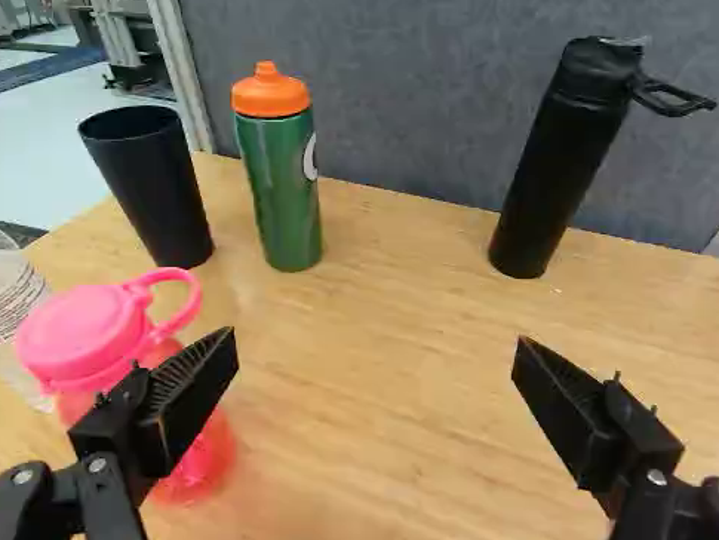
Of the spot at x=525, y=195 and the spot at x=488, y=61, the spot at x=488, y=61 is higher.
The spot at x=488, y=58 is 19.8 centimetres above the table.
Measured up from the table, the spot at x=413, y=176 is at 1.6 centimetres.
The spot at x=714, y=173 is 10.2 centimetres above the table.
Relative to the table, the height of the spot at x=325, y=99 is 11.7 centimetres.
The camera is 30.8 centimetres above the table.
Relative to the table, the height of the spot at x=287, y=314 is 0.0 centimetres.
